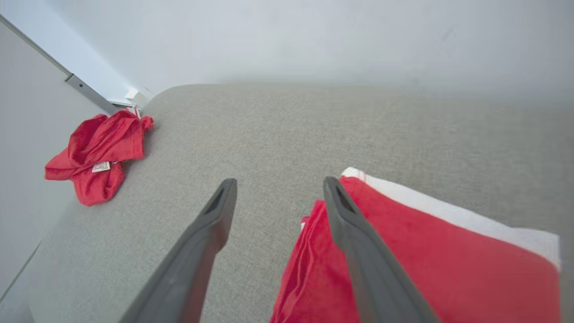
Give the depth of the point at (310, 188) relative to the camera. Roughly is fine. 23 cm
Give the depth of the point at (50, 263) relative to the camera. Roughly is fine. 35 cm
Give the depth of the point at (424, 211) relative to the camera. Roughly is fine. 19 cm
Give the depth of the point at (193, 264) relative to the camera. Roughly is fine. 7 cm
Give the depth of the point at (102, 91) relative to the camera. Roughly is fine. 94 cm
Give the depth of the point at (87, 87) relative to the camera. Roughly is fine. 88 cm
